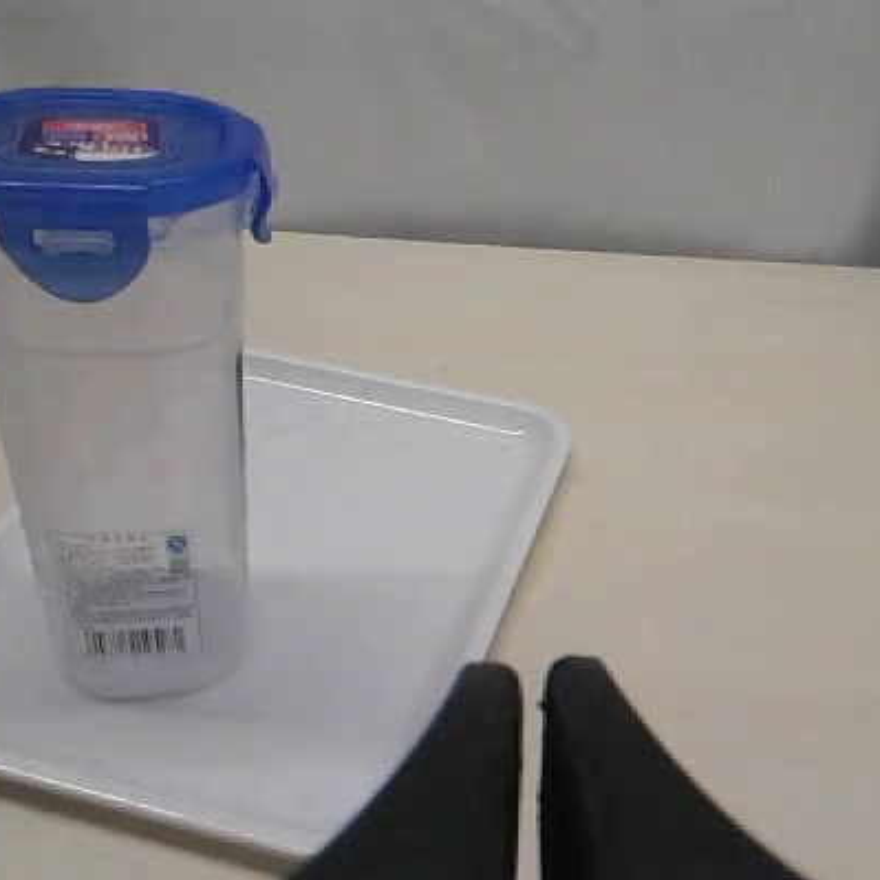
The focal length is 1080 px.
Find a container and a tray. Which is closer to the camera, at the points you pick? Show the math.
Container: at (91, 208), depth ≈ 25.2 cm
Tray: at (400, 495), depth ≈ 46.7 cm
Depths: 25.2 < 46.7
Answer: container
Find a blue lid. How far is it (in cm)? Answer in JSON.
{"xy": [51, 159], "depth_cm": 26.3}
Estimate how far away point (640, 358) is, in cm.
58.7
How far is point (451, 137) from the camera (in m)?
0.676
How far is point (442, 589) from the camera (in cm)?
42.0
